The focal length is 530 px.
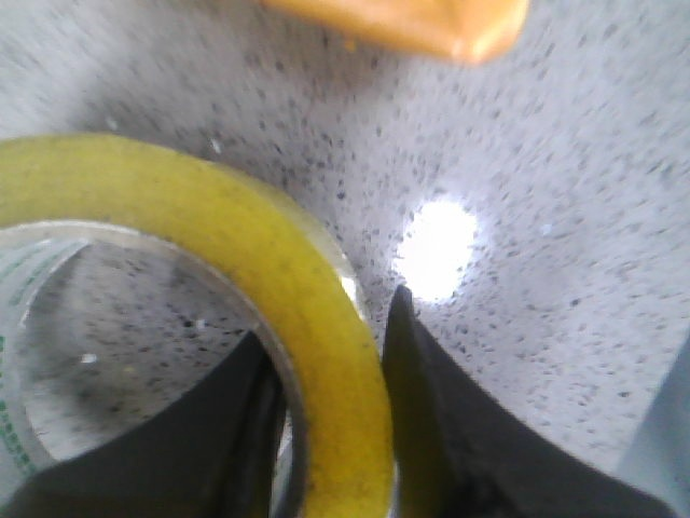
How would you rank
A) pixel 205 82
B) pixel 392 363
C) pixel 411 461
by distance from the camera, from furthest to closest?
pixel 205 82
pixel 392 363
pixel 411 461

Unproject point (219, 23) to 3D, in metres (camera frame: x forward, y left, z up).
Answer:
(0.169, 0.040, 0.067)

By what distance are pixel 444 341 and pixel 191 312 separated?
0.084 metres

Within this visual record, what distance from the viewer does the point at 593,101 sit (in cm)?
17.2

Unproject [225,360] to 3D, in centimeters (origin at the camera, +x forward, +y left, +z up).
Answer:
(9.5, 2.2, -2.3)

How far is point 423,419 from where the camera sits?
0.086m

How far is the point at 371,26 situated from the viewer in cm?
10.4

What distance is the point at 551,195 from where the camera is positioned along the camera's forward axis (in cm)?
17.3

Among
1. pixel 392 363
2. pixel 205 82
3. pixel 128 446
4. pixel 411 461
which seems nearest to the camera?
pixel 128 446

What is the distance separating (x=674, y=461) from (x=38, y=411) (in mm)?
210

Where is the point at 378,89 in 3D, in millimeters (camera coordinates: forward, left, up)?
(171, -11, 47)

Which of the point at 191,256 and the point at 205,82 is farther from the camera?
the point at 205,82

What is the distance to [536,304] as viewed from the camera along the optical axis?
0.174m

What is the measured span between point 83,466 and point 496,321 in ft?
0.452

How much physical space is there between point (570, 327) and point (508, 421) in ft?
0.360

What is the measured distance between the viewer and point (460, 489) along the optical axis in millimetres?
63

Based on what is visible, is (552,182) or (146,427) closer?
(146,427)

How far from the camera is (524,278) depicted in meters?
0.174

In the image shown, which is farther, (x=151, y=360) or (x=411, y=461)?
(x=151, y=360)

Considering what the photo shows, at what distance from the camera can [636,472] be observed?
17.7 centimetres

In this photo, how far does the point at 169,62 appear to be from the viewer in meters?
0.170

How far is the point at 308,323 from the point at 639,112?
0.462 ft

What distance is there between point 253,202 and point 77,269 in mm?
110
